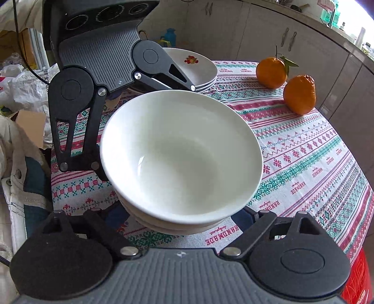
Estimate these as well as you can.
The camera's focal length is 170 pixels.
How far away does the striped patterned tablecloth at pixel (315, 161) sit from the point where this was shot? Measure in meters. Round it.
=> It's roughly 0.25 m from the lens.
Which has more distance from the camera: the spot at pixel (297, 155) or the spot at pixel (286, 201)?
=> The spot at pixel (297, 155) is further away.
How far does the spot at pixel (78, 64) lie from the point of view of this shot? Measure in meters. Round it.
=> Close to 0.11 m.
